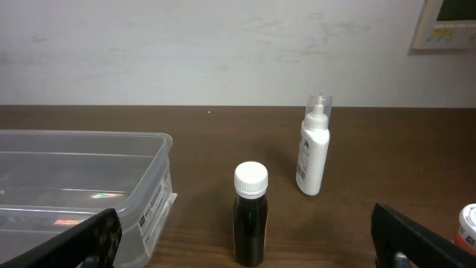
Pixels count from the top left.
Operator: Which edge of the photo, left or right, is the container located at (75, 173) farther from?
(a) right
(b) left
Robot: a
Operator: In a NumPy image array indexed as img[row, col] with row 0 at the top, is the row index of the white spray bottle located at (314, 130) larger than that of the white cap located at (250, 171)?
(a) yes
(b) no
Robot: b
